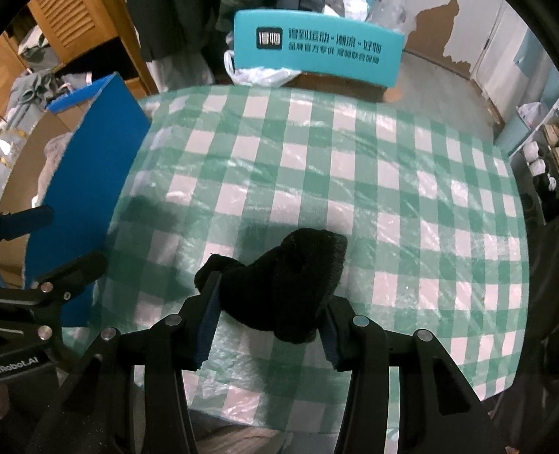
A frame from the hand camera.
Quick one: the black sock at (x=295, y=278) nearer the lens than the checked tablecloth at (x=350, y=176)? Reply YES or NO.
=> YES
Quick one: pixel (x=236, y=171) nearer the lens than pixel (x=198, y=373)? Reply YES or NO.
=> NO
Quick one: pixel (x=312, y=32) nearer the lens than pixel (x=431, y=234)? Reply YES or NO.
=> NO
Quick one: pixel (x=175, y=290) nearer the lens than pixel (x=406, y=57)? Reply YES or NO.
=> YES
